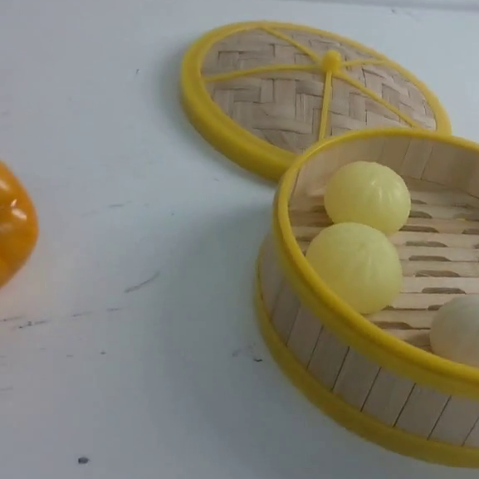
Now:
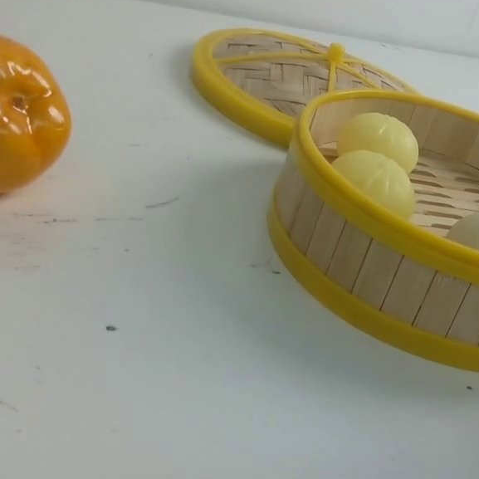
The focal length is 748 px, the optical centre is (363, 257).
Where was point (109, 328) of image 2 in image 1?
[81, 461]
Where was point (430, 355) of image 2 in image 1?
[413, 452]
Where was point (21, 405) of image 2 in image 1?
out of view
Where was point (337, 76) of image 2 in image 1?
[333, 90]
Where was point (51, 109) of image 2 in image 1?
[15, 211]
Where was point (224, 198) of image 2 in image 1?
[208, 265]
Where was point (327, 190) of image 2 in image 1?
[303, 292]
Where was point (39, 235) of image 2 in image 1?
[12, 346]
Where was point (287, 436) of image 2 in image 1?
out of view
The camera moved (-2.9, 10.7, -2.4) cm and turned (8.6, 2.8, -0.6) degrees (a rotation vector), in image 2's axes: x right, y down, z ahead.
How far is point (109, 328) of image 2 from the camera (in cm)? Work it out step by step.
Match in image 1: (81, 461)
Lens distortion: small
Without the rotation = (81, 461) rotated by (-8.6, -2.8, 0.6) degrees = (18, 590)
Parallax in y = 590 - 328 = 262 px
Pixels from centre = 590 - 257 = 333 px
Depth = (focal length * move down - pixels from centre * move ahead) / parallax = (748 * 10.7 - 333 * (-2.4)) / 262 = (8003.6 - (-799.2)) / 262 = 8802.8 / 262 = 33.6 cm
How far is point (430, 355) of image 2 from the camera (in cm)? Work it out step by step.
Match in image 1: (413, 452)
Lens distortion: small
Without the rotation = (413, 452) rotated by (-8.6, -2.8, 0.6) degrees = (375, 578)
Parallax in y = 578 - 355 = 223 px
Pixels from centre = 578 - 257 = 321 px
Depth = (focal length * move down - pixels from centre * move ahead) / parallax = (748 * 10.7 - 321 * (-2.4)) / 223 = (8003.6 - (-770.4)) / 223 = 8774 / 223 = 39.3 cm
